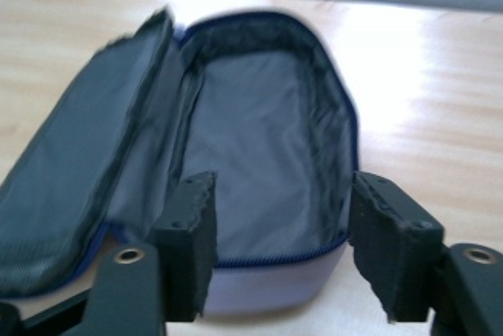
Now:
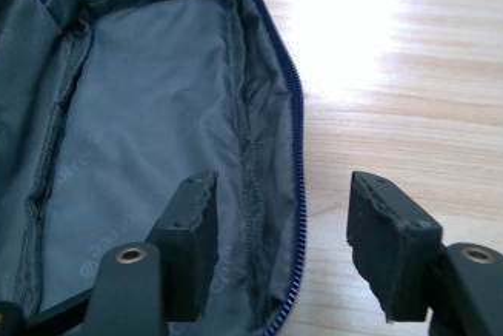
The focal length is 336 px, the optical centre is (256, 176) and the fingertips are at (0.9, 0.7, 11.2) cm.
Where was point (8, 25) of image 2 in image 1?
[164, 64]
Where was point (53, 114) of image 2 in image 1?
[182, 123]
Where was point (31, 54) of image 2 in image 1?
[173, 84]
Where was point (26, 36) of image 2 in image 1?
[171, 72]
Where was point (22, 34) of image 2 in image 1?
[169, 71]
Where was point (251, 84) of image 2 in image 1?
[319, 111]
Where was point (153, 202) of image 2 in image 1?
[250, 184]
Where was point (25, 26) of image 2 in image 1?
[171, 66]
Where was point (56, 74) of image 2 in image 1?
[181, 98]
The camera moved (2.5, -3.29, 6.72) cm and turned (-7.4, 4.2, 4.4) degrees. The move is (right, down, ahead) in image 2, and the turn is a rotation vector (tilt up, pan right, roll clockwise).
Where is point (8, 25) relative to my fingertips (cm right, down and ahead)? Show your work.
Match in image 1: (164, 64)
Lens distortion: small
With the camera's turn undone = (164, 64) rotated by (7.4, -4.2, -4.4) degrees = (120, 19)
Shift in x = 120 − 8 = 112 px
Pixels from centre = 120 − 256 = -136 px
Depth = (focal length × move right − pixels from centre × move ahead) ÷ shift = (336 × 2.5 − (-136) × 6.72) ÷ 112 = (840 − (-913.92)) ÷ 112 = 1753.92 ÷ 112 = 15.7 cm
Right of the camera = (x − centre x) × depth ÷ focal length = (8 − 256) × 15.7 ÷ 336 = -11.6 cm
Down from the camera = (y − centre y) × depth ÷ focal length = (25 − 176) × 15.7 ÷ 336 = -7.1 cm
From the fingertips = (right, down, depth) − fingertips = (-11.6, -7.1, 15.7) − (0.9, 0.7, 11.2) = (-12.5, -7.8, 4.5) cm
Would closing now pinch that exact spot? no
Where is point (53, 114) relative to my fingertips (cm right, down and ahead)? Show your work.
Match in image 1: (182, 123)
Lens distortion: small
With the camera's turn undone = (182, 123) rotated by (7.4, -4.2, -4.4) degrees = (147, 83)
Shift in x = 147 − 53 = 94 px
Pixels from centre = 147 − 256 = -109 px
Depth = (focal length × move right − pixels from centre × move ahead) ÷ shift = (336 × 2.5 − (-109) × 6.72) ÷ 94 = (840 − (-732.48)) ÷ 94 = 1572.48 ÷ 94 = 16.7 cm
Right of the camera = (x − centre x) × depth ÷ focal length = (53 − 256) × 16.7 ÷ 336 = -10.1 cm
Down from the camera = (y − centre y) × depth ÷ focal length = (114 − 176) × 16.7 ÷ 336 = -3.1 cm
From the fingertips = (right, down, depth) − fingertips = (-10.1, -3.1, 16.7) − (0.9, 0.7, 11.2) = (-11.0, -3.8, 5.5) cm
Would closing now pinch that exact spot? no
